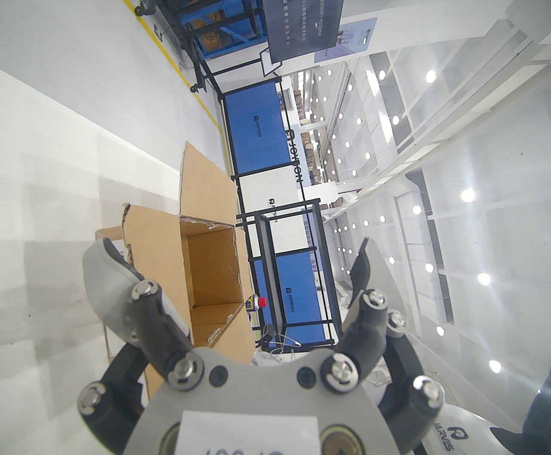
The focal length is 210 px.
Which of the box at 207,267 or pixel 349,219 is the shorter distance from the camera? box at 207,267
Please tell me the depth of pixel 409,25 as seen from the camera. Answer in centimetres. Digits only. 255.2
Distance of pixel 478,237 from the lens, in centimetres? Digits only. 335.1
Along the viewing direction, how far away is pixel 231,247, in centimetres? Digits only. 61.2
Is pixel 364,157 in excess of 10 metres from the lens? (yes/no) No.
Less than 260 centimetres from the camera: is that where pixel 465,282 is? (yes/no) No.
